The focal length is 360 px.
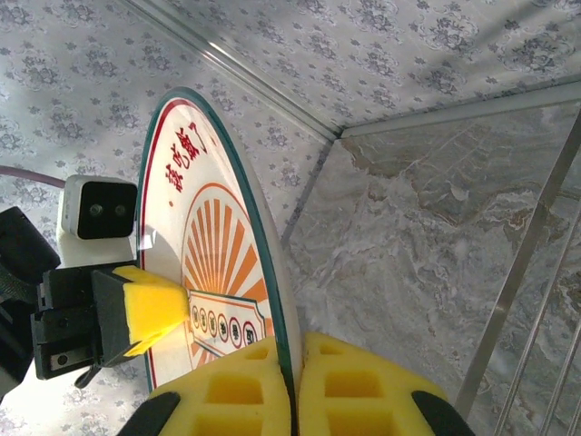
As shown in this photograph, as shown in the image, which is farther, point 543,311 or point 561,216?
point 561,216

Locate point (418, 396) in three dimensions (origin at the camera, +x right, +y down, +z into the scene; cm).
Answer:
(2.2, 3.1, 6.1)

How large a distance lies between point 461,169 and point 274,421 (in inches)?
16.63

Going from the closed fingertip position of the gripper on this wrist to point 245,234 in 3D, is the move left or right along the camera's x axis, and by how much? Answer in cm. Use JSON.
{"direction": "left", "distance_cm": 1.9}

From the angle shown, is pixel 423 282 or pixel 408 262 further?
pixel 408 262

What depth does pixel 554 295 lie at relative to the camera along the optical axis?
28.1cm

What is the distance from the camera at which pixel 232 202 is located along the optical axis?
0.142 m

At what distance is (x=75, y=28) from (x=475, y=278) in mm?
663

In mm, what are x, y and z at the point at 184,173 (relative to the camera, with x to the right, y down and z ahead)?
(-54, -22, 178)

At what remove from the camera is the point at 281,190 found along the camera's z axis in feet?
2.423

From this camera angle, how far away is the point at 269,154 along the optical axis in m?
0.717

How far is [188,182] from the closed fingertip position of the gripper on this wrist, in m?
0.114

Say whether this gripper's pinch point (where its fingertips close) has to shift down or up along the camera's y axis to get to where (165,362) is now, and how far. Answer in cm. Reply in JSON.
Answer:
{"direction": "down", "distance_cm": 5.6}

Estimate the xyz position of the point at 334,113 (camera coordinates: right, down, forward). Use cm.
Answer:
(8.4, -20.6, 69.7)

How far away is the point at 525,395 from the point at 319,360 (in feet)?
0.916

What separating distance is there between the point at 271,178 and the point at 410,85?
1.072 feet

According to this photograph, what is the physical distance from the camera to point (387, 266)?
17.55 inches

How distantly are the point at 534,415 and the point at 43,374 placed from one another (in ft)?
1.106

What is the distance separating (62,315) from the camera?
0.220 meters

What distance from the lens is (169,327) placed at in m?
0.203

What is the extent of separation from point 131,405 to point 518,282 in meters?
0.669

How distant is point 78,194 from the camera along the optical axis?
22.6 cm

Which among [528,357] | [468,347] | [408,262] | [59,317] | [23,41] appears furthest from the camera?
[23,41]

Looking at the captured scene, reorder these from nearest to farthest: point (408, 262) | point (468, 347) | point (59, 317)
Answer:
point (59, 317) < point (468, 347) < point (408, 262)

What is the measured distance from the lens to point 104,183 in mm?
238

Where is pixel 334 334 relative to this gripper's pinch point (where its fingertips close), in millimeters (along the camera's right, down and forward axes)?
(56, 119, 377)

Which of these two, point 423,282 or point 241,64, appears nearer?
point 423,282
